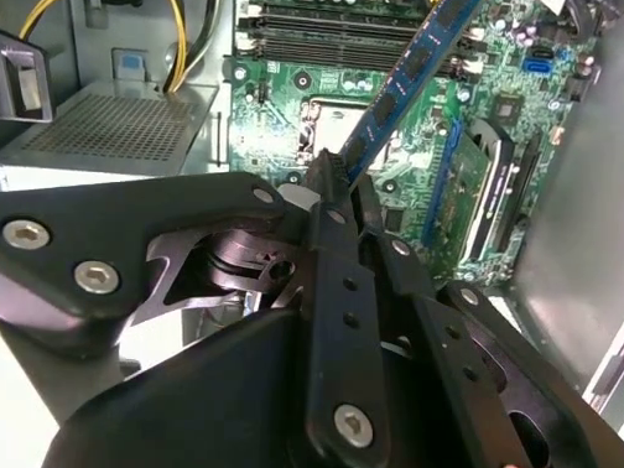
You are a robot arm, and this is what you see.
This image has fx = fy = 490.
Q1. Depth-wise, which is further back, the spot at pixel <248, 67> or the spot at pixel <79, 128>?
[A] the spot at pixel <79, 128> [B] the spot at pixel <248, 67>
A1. [B]

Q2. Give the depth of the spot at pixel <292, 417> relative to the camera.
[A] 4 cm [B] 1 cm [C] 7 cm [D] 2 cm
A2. [C]

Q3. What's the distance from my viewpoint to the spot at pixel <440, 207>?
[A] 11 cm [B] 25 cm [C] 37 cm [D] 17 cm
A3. [C]

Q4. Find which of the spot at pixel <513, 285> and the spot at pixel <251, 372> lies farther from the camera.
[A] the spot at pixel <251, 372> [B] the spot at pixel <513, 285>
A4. [B]

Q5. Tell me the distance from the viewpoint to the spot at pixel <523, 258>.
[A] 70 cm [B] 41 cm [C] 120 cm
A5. [B]

